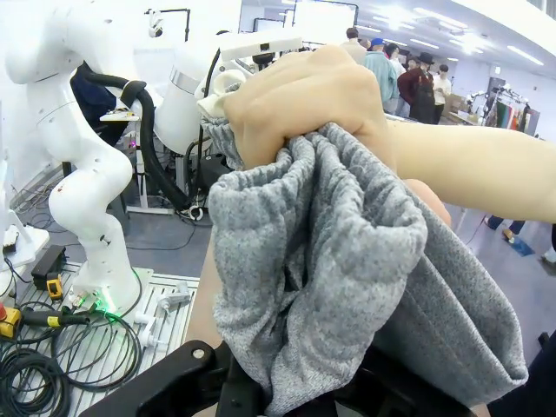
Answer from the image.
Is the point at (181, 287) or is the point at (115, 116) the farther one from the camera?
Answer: The point at (115, 116)
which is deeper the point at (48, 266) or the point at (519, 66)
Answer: The point at (519, 66)
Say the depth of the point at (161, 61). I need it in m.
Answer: 2.15 meters
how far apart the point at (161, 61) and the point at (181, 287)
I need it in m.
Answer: 2.02 meters
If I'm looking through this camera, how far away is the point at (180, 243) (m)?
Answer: 2.24 meters
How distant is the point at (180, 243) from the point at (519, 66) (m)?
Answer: 6.38 meters
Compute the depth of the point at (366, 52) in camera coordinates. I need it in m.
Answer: 3.48 meters
